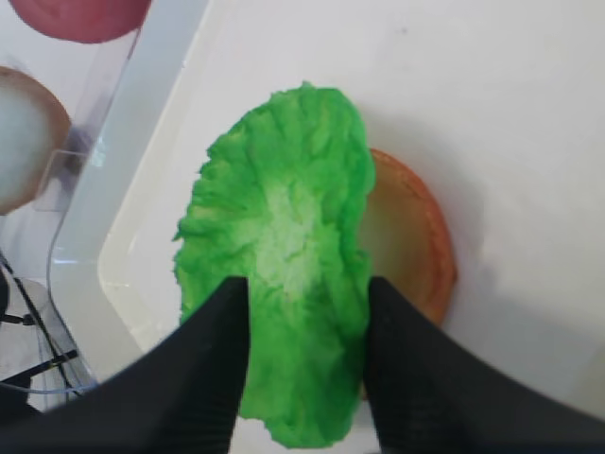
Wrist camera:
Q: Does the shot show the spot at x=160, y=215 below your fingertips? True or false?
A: false
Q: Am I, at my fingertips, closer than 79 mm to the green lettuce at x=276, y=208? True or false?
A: true
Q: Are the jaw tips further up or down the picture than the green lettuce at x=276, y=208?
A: down
